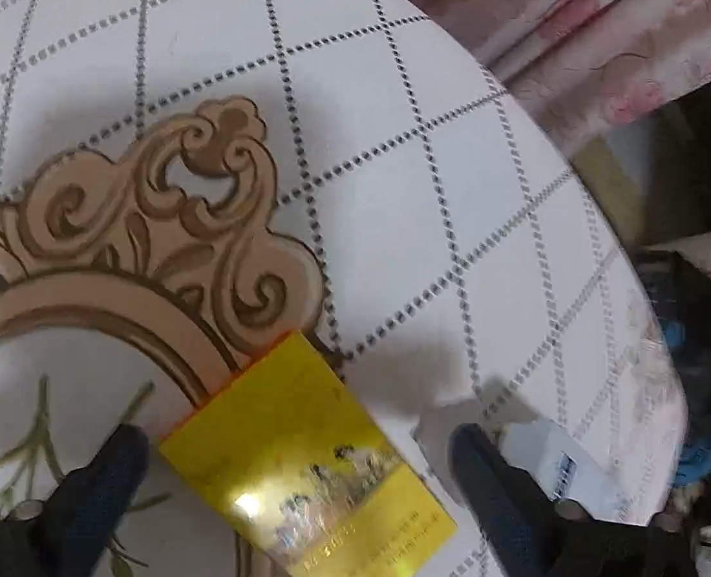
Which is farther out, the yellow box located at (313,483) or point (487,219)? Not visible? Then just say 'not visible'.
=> Point (487,219)
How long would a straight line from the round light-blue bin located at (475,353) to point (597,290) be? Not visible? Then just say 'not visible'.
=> not visible
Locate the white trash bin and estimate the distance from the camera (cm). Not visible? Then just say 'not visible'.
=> not visible
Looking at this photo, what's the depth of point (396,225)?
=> About 14.7 cm
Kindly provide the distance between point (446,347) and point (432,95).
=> About 11.2 cm
